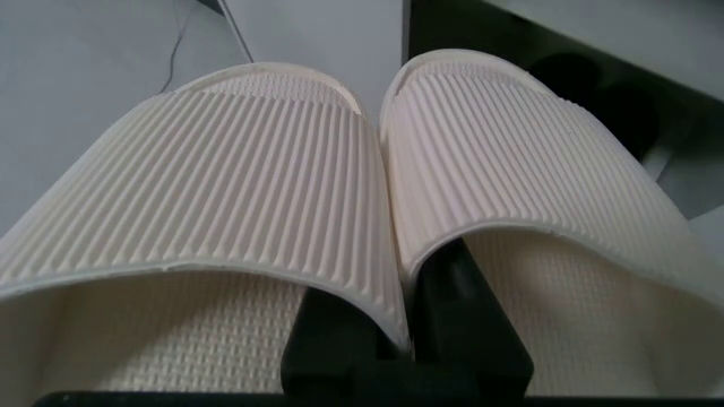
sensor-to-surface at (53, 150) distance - 1.2 m.
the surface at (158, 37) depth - 1.3 m.
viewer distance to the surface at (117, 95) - 1.3 m.
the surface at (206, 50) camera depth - 1.3 m.
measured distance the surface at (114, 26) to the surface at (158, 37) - 0.2 m.
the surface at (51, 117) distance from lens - 1.2 m.
